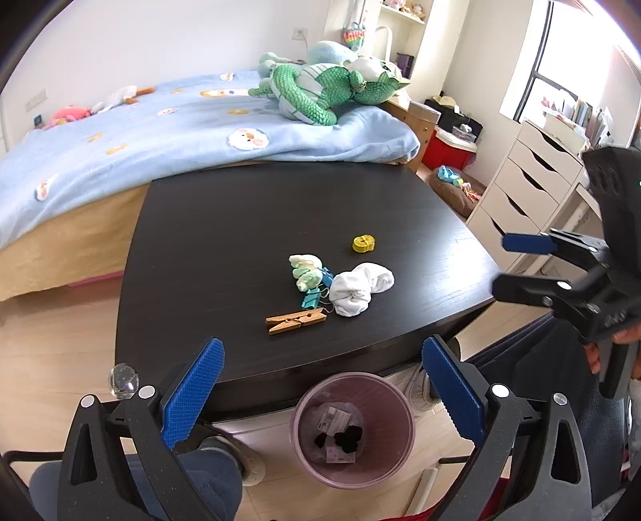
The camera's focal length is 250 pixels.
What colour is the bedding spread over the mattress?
Light blue
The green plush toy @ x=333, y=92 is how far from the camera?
49.8 centimeters
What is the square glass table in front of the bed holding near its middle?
The table isn't glass; it has an opaque, dark top.
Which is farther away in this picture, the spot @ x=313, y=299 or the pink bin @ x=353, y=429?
the pink bin
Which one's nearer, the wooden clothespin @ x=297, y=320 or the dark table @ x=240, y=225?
the wooden clothespin
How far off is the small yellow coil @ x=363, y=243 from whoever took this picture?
32.6 centimeters
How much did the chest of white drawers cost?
The photo can't tell us what the drawers cost.
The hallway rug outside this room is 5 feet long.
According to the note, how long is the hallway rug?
5 feet
